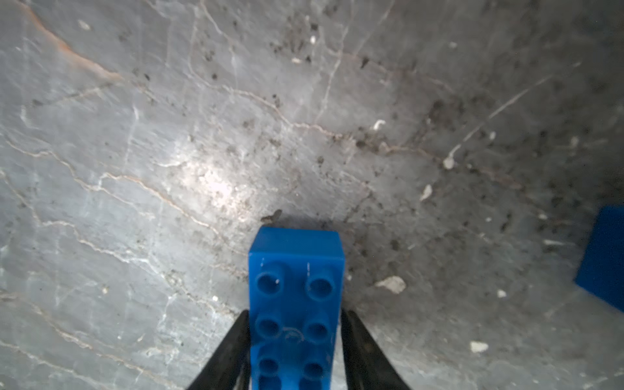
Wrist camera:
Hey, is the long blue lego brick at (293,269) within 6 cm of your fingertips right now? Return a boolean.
true
